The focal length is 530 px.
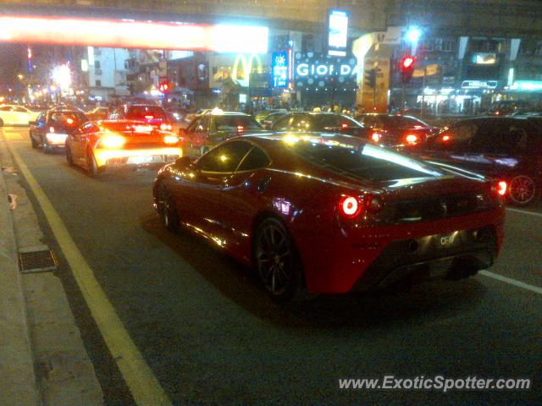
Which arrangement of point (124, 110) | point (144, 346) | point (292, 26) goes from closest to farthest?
point (144, 346) < point (124, 110) < point (292, 26)

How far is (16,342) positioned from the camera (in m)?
3.81

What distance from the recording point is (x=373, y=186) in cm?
413

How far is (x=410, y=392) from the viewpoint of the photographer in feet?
10.8

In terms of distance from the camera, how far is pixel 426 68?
791 inches

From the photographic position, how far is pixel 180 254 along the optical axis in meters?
6.29

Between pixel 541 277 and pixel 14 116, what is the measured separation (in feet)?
125

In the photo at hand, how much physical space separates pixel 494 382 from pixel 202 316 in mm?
2288

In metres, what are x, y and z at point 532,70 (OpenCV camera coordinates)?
(23.52, -11.93, 47.94)

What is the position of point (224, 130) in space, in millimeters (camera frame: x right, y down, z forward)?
(-1105, -1734, 12750)

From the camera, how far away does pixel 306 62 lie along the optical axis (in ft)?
68.3

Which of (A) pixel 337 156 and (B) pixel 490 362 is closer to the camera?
(B) pixel 490 362

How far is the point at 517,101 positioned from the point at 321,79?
1643cm

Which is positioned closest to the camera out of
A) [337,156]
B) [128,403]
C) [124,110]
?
[128,403]

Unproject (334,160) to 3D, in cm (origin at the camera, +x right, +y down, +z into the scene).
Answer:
(57, -39, 484)

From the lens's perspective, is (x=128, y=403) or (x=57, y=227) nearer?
(x=128, y=403)

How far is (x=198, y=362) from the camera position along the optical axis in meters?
3.70

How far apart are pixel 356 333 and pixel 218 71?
161 ft

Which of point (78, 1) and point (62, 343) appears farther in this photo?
point (78, 1)

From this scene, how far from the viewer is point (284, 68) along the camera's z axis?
2711 centimetres

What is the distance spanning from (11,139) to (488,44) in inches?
1579

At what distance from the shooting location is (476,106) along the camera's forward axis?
1571 inches

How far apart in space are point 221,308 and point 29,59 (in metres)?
78.8
